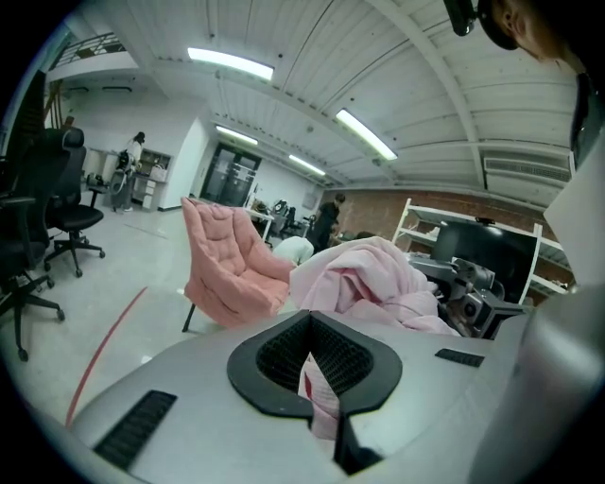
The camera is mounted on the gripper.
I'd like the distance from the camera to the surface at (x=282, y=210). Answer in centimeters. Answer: 312.2 cm.
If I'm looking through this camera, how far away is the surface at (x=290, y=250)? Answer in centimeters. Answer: 177.4 cm.
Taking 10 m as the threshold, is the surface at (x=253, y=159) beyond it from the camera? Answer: No.
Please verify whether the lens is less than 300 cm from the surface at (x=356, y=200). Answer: No.
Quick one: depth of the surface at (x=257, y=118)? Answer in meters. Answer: 2.861 m.
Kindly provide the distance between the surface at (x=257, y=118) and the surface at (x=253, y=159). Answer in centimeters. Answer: 191.3 cm.
